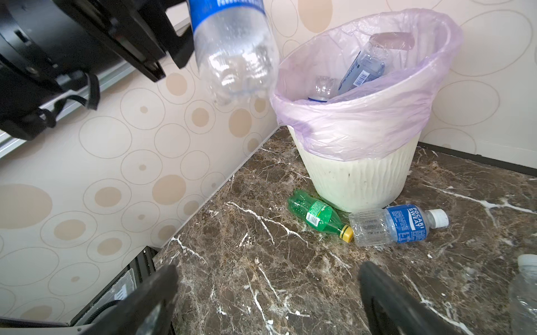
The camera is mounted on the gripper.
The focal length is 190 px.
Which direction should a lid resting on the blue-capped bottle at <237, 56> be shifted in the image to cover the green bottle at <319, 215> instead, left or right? right
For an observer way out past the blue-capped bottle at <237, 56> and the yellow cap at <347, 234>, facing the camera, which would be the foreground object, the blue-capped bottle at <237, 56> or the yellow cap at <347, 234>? the yellow cap
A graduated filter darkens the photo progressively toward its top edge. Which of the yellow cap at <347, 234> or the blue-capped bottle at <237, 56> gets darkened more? the blue-capped bottle
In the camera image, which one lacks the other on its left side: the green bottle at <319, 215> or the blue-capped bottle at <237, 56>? the blue-capped bottle
